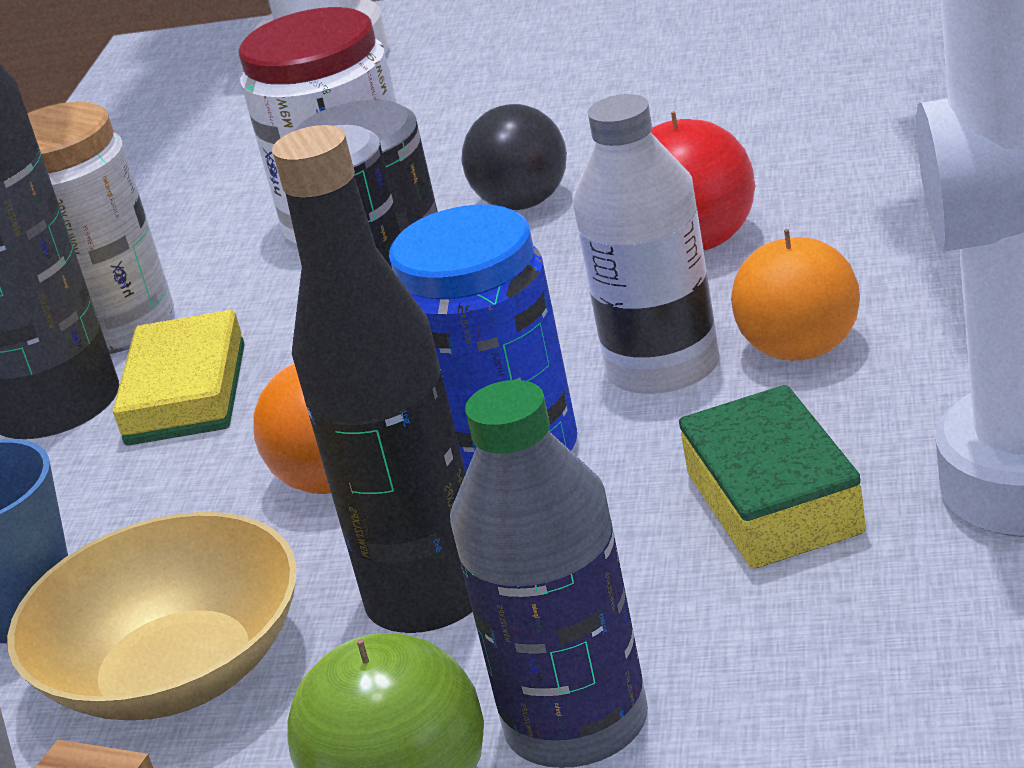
(1) Judge whether the ball seen at 514,156 lies more than 200 cm away from the camera. (yes/no)
Solution: No.
(2) What's the depth of the sponge seen at 180,378 in this frame? [centimeters] Leave out the unit.
Solution: 108.9
(3) Checking: how far is the sponge seen at 180,378 from the bottle seen at 643,254? [centimeters] Leave out the unit.
Solution: 27.0
(4) I'd like the distance from the camera to the bottle seen at 643,254. [centimeters] Leave out the unit.
Solution: 99.0
(5) Of point 127,325 and point 1011,336, which lies nearer to the camera?
Solution: point 1011,336
(6) Which one is more in the foreground, point 559,497 or point 771,302?
Solution: point 559,497
